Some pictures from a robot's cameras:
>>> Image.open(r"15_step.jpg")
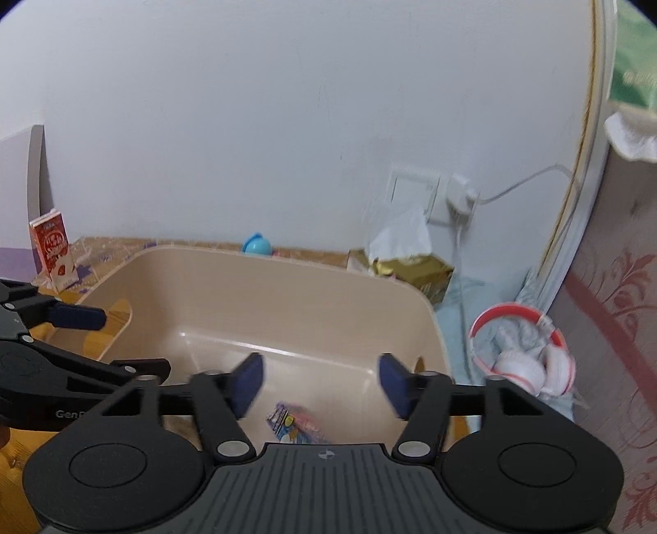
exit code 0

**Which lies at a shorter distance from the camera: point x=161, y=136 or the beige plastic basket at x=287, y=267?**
beige plastic basket at x=287, y=267

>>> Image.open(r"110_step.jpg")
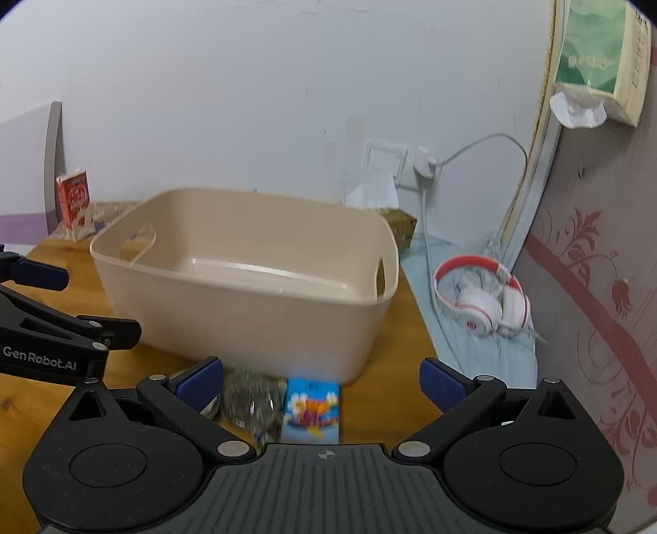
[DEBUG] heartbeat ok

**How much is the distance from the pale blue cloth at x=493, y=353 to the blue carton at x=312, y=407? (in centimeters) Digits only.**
39.4

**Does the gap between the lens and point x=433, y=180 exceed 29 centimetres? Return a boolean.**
True

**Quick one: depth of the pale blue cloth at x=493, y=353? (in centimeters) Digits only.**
48.9

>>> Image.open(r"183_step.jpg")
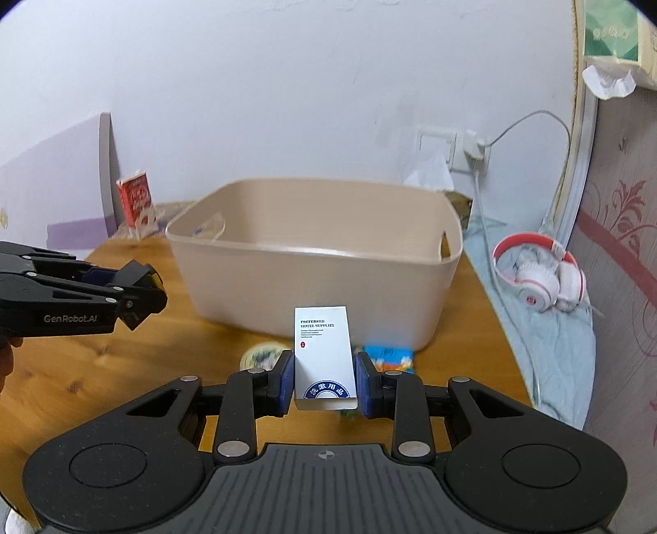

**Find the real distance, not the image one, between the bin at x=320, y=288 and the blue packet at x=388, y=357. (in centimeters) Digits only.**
9.3

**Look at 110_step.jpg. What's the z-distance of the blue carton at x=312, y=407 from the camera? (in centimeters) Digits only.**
25.4

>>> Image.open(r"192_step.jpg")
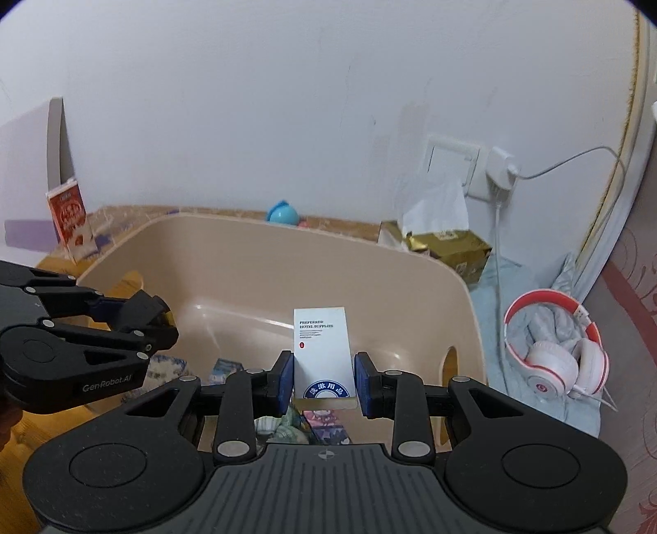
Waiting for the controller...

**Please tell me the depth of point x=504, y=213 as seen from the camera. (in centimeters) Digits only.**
48.6

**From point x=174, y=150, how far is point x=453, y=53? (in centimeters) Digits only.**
52.0

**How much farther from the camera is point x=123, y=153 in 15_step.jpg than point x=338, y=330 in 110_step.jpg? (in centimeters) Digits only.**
23.8

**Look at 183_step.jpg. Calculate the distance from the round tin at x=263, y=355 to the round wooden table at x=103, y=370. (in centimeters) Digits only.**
20.5

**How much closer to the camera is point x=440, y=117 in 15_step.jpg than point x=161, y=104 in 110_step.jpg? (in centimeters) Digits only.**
8.0

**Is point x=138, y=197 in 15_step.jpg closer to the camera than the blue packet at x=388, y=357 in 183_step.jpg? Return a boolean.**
False

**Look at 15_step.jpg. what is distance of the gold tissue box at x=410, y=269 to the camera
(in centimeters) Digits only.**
42.2

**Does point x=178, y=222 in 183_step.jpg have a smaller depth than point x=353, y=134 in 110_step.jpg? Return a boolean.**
True

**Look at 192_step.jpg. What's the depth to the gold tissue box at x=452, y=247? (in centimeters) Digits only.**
37.2

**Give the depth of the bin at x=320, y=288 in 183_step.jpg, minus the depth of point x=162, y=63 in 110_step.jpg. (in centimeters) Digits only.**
-20.0

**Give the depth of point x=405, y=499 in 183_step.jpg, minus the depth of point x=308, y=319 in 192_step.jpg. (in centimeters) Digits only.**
-11.1

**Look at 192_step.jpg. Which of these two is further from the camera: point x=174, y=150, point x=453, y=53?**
point x=174, y=150

